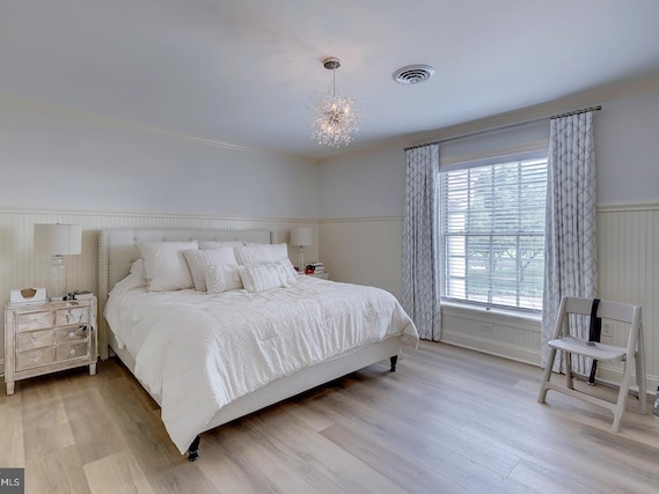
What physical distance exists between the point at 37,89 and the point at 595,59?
13.9 ft

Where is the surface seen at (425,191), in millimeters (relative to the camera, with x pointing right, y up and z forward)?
(1139, 664, 4059)

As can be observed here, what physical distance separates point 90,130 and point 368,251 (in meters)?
3.54

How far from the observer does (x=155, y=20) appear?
184 centimetres

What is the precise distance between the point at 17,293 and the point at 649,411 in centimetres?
499

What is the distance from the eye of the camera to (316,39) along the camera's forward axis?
2072 millimetres

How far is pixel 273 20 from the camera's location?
6.17 feet

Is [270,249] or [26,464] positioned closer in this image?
[26,464]

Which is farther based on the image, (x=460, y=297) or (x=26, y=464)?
(x=460, y=297)

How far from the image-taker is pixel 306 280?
3672 millimetres

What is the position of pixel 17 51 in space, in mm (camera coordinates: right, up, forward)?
(-2037, 1279, 2104)

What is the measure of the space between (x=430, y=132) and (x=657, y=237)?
2.28 metres

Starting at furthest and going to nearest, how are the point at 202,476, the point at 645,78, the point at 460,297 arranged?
the point at 460,297
the point at 645,78
the point at 202,476

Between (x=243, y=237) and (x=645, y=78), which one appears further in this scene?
(x=243, y=237)

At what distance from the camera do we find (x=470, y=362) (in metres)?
3.44

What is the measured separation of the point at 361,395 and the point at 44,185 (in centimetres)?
342

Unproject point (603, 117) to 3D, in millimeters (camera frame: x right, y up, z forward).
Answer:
(2360, 1119, 3003)

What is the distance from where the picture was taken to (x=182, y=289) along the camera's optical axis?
10.0ft

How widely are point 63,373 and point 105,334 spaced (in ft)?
1.55

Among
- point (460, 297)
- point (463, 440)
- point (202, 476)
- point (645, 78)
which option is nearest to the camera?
point (202, 476)

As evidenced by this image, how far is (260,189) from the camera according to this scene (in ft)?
15.4

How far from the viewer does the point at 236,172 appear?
444 centimetres

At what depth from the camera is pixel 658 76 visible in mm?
2685
